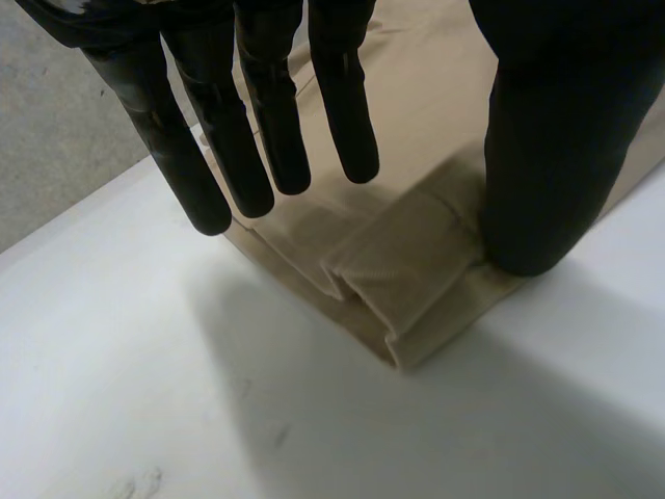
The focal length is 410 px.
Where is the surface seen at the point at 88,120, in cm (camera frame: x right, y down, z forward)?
(-33.9, -18.4, 56.0)

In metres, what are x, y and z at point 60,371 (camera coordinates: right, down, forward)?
(-0.224, 0.098, 0.332)

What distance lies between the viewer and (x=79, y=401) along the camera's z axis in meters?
0.302

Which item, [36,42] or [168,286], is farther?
[36,42]

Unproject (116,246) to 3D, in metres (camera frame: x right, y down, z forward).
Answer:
(-0.238, -0.007, 0.446)

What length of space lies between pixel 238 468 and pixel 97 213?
42.6 cm

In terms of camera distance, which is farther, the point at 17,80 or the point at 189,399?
the point at 17,80

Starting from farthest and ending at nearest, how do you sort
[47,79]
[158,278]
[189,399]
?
1. [47,79]
2. [158,278]
3. [189,399]

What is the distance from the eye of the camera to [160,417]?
271mm

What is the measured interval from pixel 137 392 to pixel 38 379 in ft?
0.360

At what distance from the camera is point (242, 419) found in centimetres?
25.5

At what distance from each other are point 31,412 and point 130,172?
1.222ft

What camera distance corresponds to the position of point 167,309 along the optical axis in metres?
0.347

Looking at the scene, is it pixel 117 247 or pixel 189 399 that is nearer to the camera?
pixel 189 399

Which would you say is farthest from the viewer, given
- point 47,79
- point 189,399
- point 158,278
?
point 47,79

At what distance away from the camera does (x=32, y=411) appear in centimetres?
31.0

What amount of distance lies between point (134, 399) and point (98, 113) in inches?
17.58

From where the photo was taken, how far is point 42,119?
1.752 feet

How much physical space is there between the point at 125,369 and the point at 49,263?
0.808 ft

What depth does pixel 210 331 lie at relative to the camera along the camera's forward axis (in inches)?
12.39

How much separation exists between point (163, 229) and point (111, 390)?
188mm

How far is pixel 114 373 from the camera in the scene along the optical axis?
0.312 metres

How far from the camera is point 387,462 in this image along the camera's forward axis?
0.689 ft
